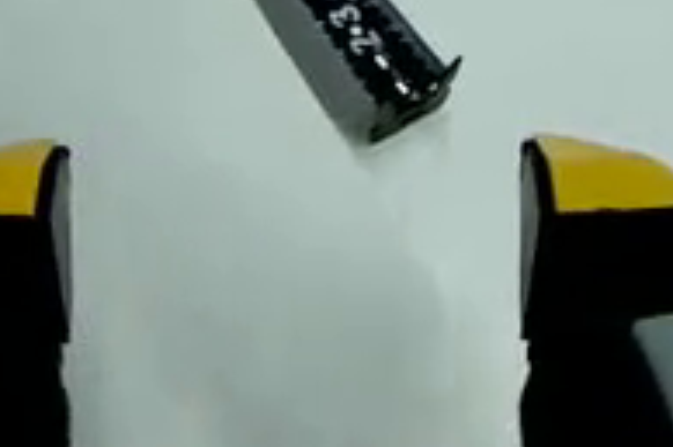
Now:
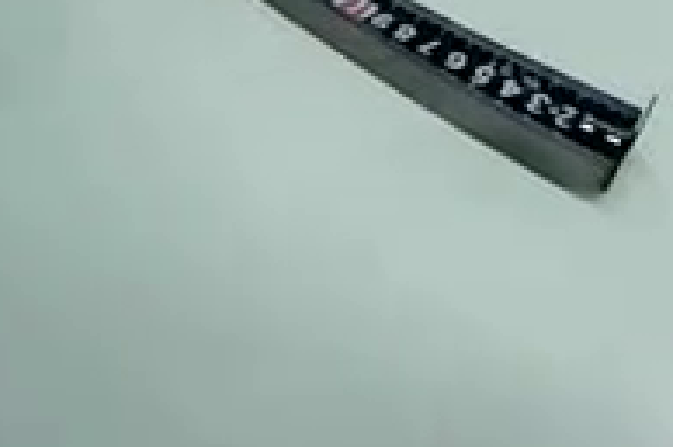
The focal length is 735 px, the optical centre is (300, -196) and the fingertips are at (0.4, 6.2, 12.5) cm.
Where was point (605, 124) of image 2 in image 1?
[400, 68]
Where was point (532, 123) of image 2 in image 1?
[325, 35]
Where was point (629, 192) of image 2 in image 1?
[408, 155]
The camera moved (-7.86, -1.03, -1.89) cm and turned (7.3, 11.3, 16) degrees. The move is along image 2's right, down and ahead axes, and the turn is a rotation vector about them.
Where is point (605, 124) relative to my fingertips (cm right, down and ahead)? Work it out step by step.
In image 1: (400, 68)
Lens distortion: too large to triangulate
Estimated depth: about 19.0 cm
Right of the camera: about 9.1 cm
Down from the camera: about 9.5 cm
Offset = (right, down, depth) - fingertips = (9.1, 9.5, 19.0) - (0.4, 6.2, 12.5) = (8.7, 3.3, 6.5) cm
Between the fingers? no
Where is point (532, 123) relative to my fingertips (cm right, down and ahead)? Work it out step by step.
In image 1: (325, 35)
Lens distortion: too large to triangulate
Estimated depth: about 19.6 cm
Right of the camera: about 6.9 cm
Down from the camera: about 9.5 cm
Offset = (right, down, depth) - fingertips = (6.9, 9.5, 19.6) - (0.4, 6.2, 12.5) = (6.5, 3.3, 7.1) cm
Between the fingers? no
